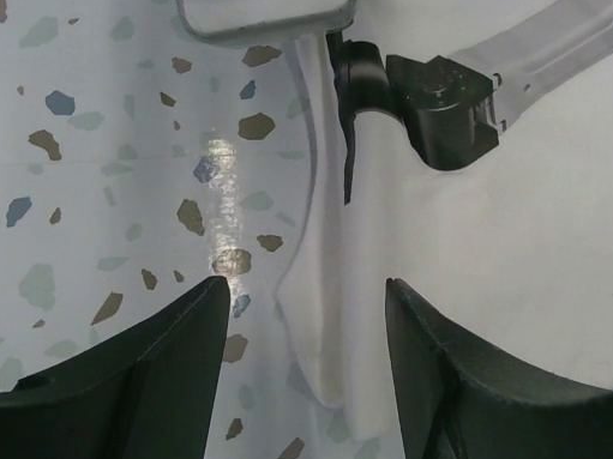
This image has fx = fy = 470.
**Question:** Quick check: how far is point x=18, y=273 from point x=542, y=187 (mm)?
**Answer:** about 250 millimetres

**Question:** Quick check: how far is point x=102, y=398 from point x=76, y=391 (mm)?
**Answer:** about 4 millimetres

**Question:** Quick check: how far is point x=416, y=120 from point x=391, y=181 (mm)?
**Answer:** about 39 millimetres

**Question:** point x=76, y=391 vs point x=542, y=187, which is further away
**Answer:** point x=542, y=187

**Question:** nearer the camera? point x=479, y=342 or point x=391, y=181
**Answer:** point x=479, y=342

